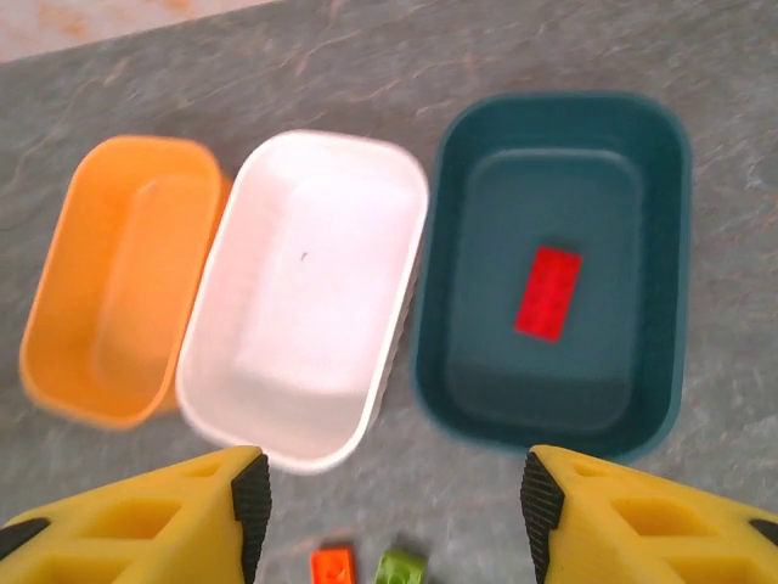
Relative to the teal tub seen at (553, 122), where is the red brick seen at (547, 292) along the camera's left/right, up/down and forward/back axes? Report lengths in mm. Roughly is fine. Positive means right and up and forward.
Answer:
(-6, -126, -4)
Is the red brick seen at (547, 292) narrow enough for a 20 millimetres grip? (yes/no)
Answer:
no
